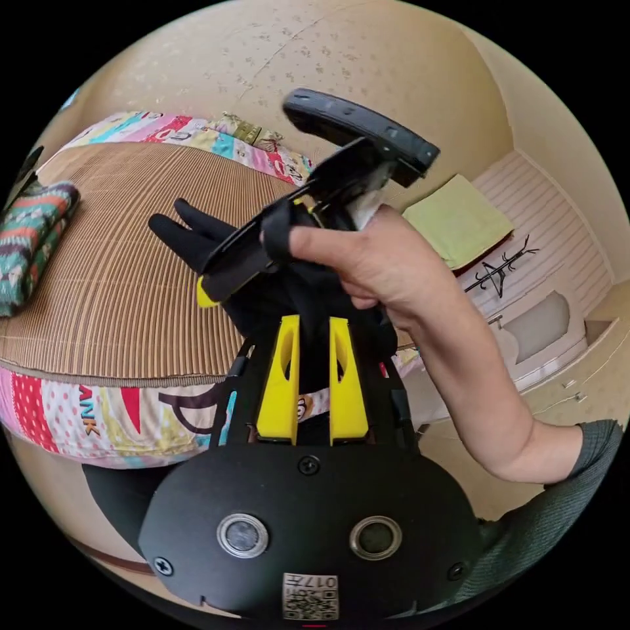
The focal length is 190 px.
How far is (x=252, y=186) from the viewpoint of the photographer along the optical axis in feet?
1.636

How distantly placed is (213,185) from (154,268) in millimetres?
342

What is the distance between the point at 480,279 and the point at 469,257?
0.279 meters

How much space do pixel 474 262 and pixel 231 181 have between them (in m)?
2.094

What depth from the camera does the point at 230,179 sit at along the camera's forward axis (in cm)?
43.9

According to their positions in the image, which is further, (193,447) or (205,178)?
(205,178)

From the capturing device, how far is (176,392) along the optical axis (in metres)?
0.169

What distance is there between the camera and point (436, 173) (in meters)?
1.294

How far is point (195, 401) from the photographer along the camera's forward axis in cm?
17.9

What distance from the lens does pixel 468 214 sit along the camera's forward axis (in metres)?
1.275

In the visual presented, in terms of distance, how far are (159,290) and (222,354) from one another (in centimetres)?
13.4

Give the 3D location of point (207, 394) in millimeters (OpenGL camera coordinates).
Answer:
(-134, -88, -192)

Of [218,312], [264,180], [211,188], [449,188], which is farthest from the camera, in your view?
[449,188]

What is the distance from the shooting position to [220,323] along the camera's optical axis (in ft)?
0.815

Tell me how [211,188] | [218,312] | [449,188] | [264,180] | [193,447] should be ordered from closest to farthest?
[193,447] → [218,312] → [211,188] → [264,180] → [449,188]

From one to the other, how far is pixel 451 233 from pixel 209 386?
2.086 metres

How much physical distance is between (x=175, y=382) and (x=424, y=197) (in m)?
2.411

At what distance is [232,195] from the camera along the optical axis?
0.409 m

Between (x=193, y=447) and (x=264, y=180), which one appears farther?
(x=264, y=180)

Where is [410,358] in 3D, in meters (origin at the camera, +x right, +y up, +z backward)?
(0.299, -0.119, -0.552)

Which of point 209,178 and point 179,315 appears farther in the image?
point 209,178

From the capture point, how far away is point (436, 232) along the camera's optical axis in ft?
4.892

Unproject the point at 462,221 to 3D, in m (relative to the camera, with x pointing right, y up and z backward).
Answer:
(1.414, 0.976, -1.323)
